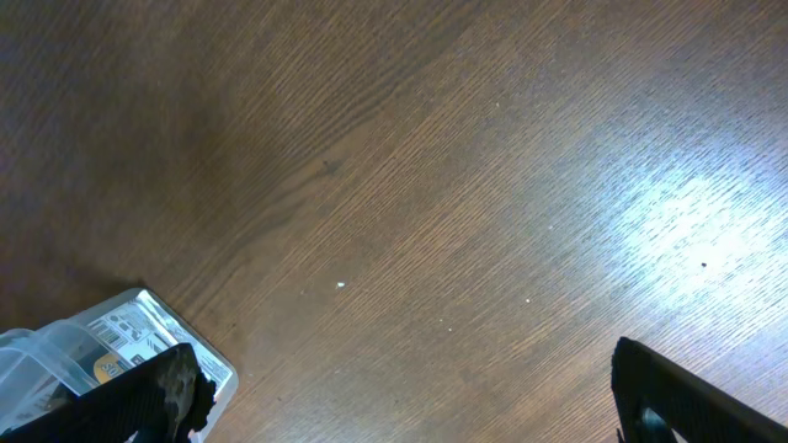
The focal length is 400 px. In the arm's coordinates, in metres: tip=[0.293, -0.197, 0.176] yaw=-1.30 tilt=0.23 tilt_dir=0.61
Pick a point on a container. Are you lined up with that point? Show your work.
Container: pixel (129, 331)
Going straight down, the gripper lands at: (412, 213)
Error right in the picture ≈ -0.185 m
Error up in the picture ≈ -0.074 m
Picture right, in the arm's axes = (cos(yaw), sin(yaw)) = (cos(-1.30), sin(-1.30)) = (0.267, -0.964)
Picture up, in the arm's axes = (-sin(yaw), cos(yaw)) = (0.964, 0.267)
Move = error right × picture right + error up × picture up = -0.185 × (0.267, -0.964) + (-0.074) × (0.964, 0.267) = (-0.121, 0.159) m
Goal = tip + move = (0.293, -0.197) + (-0.121, 0.159) = (0.172, -0.038) m
Distance to move = √((-0.121)² + 0.159²) = 0.200 m
Lined up (within 0.02 m)? 0.200 ≥ 0.02, so no
